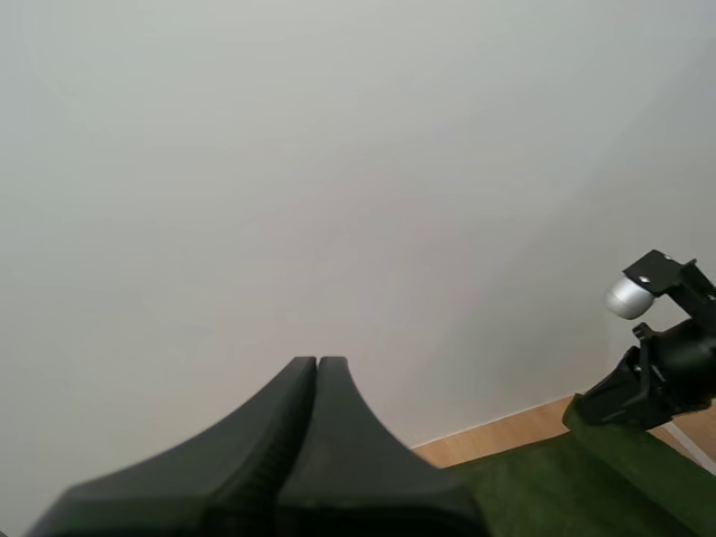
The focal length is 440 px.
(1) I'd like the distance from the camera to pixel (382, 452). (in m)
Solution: 0.068 meters
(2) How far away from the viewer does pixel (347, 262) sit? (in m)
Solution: 0.419 meters
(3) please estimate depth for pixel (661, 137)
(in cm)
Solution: 41.5 centimeters
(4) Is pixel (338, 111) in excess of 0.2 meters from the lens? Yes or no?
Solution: yes
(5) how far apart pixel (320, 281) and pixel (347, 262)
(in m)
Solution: 0.032 meters
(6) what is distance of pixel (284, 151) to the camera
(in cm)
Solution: 35.9 centimeters
